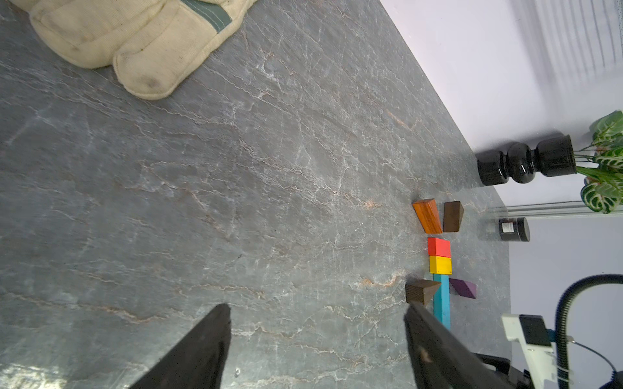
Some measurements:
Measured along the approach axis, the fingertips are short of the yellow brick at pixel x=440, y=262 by 9.2 inches.
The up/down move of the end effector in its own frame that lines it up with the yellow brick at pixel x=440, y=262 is 7.7 inches down.
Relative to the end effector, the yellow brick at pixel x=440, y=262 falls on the right.
